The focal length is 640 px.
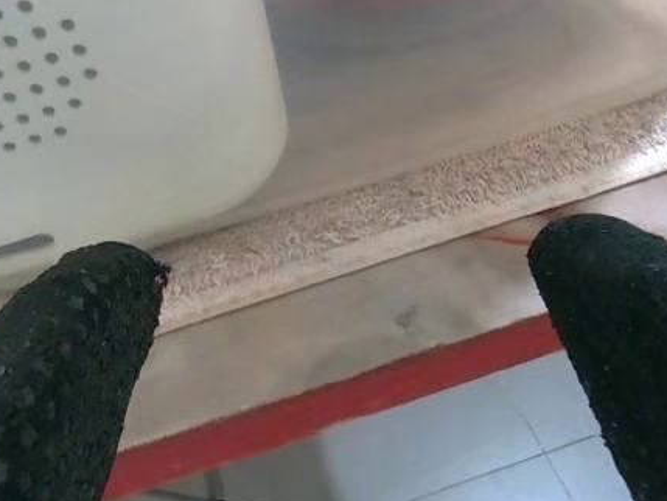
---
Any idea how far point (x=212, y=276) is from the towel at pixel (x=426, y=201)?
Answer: Looks like 0.048 meters.
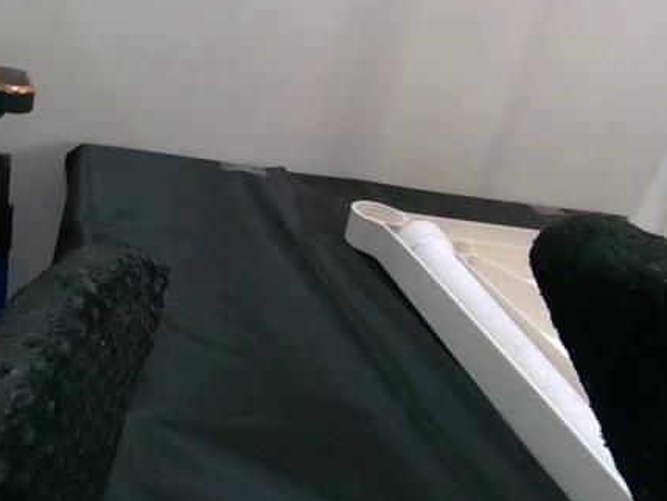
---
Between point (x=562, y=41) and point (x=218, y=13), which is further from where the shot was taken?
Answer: Point (x=562, y=41).
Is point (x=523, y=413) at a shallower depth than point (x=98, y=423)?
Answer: No.
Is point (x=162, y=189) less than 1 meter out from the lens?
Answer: Yes.
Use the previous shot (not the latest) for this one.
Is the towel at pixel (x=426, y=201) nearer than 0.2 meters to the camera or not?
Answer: Yes.
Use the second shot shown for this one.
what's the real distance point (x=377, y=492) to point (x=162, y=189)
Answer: Just about 0.423 meters.
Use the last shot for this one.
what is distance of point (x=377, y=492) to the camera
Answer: Roughly 0.311 meters.
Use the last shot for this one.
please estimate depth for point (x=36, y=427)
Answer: Roughly 0.060 meters from the viewpoint.
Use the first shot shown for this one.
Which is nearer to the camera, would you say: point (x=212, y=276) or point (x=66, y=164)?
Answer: Point (x=66, y=164) is closer to the camera.
